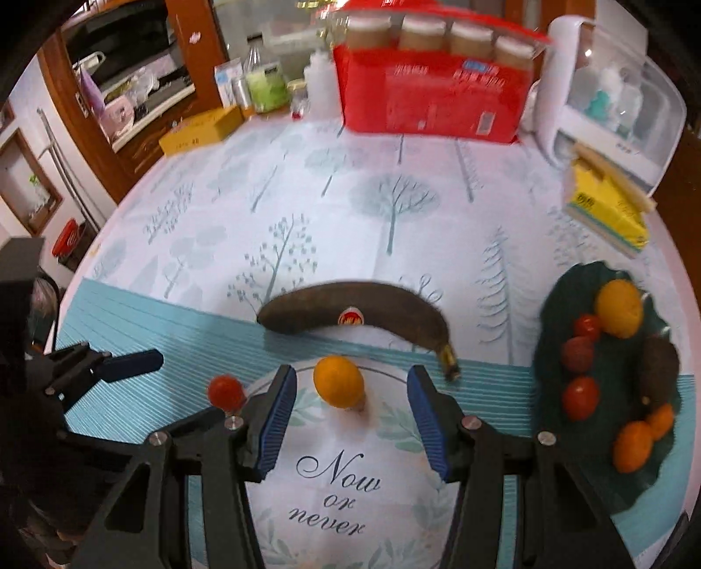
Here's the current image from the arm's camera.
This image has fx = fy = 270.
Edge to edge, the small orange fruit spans 3 centimeters.
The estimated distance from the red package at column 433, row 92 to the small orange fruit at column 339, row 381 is 36 centimeters.
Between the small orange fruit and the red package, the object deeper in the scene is the red package.
